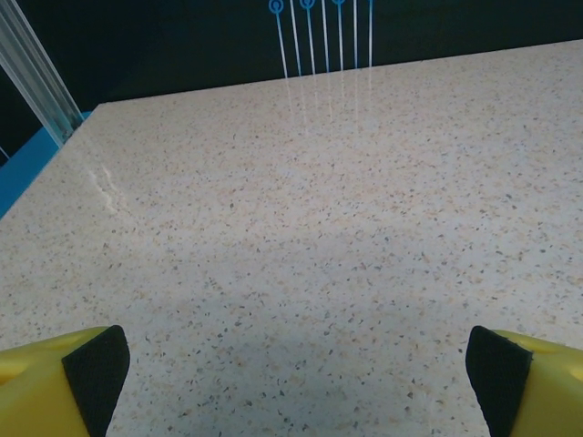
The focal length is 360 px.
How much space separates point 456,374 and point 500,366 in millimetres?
110

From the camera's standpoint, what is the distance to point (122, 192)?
12.95 inches

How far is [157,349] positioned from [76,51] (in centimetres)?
43.1

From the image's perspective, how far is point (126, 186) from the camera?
1.101ft

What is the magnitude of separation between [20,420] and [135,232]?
0.777ft

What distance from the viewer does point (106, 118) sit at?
0.455 metres

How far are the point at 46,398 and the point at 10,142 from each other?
48.5cm

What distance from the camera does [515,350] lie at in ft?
0.250

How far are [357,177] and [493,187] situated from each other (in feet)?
0.338

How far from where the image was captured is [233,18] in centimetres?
42.6

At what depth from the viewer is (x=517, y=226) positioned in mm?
238

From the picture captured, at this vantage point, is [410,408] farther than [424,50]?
No

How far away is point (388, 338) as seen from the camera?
0.194m

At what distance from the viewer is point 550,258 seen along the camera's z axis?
0.216 m

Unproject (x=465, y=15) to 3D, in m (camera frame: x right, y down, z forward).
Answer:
(0.209, -0.244, 0.421)

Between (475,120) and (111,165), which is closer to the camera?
(475,120)

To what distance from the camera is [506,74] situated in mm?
395

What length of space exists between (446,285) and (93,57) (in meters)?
0.498

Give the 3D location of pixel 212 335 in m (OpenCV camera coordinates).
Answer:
(-0.047, 0.070, 0.209)

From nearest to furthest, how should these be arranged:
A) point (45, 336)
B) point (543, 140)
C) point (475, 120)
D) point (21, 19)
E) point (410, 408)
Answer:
point (410, 408), point (45, 336), point (543, 140), point (475, 120), point (21, 19)

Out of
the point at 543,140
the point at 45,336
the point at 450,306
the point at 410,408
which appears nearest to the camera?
the point at 410,408

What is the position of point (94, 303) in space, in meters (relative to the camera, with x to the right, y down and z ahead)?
(-0.134, 0.058, 0.238)

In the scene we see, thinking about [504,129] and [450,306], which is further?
[504,129]
